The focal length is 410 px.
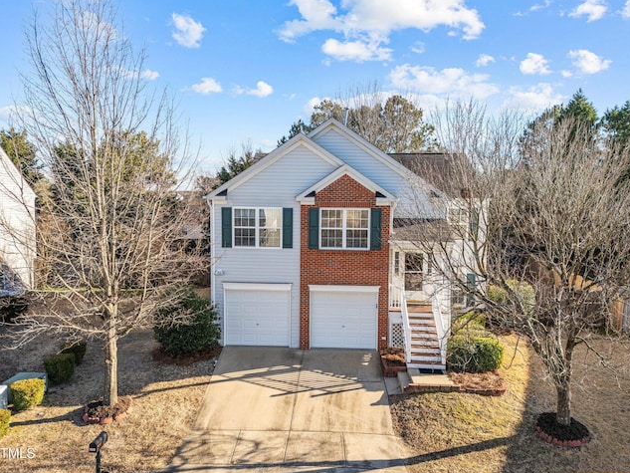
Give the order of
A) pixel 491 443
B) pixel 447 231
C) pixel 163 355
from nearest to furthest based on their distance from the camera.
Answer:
pixel 491 443, pixel 447 231, pixel 163 355

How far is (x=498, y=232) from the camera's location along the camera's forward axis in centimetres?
1088

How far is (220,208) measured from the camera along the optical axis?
1458cm

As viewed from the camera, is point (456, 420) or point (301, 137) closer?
point (456, 420)

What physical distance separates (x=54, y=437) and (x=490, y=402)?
10.6 m

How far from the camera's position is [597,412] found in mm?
10346

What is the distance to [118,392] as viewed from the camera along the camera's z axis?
11402mm

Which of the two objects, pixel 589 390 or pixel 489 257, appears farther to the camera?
pixel 589 390

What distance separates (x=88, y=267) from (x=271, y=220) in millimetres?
6157

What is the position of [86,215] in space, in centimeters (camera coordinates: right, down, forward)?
(-599, -55, 1069)

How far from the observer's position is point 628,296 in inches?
330

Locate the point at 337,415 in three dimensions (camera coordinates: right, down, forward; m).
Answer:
(0.59, 4.57, 10.42)

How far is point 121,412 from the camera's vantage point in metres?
10.2

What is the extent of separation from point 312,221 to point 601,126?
19.1 m

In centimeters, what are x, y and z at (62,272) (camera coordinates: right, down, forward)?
(-731, 103, 1183)

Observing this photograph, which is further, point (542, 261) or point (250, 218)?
point (250, 218)

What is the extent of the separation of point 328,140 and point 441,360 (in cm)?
898

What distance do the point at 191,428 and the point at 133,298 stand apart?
3.56 meters

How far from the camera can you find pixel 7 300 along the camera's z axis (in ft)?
50.2

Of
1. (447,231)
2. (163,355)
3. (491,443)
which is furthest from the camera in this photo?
(163,355)

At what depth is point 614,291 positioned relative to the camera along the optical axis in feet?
27.5

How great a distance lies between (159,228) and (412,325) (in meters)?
8.63

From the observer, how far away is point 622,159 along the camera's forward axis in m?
10.6
